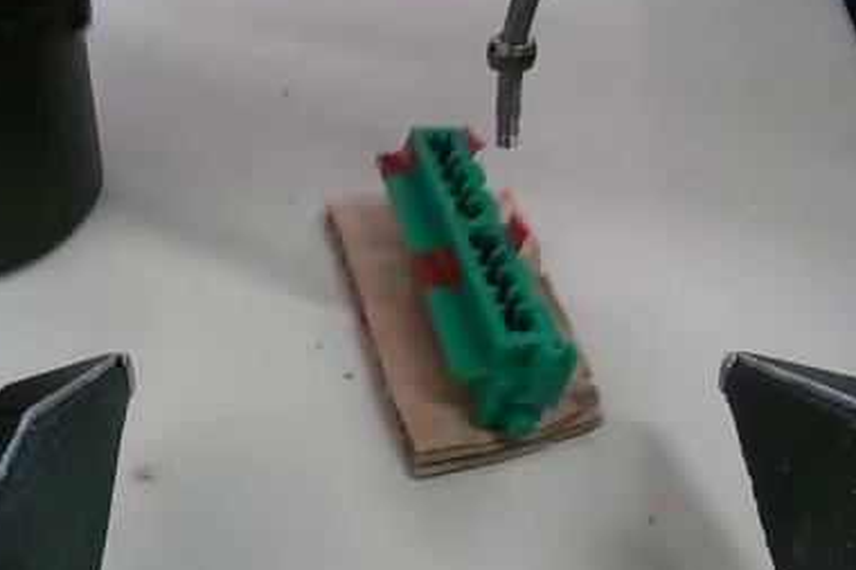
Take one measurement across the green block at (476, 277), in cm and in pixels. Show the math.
Real span ≈ 1.3 cm
Opposite edges: (428, 302), (519, 257)
Span in pixels = √((519 - 428)² + (302 - 257)²) = 102 px
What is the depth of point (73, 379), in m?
0.086
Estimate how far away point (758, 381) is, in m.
0.096
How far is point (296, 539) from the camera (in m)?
0.106
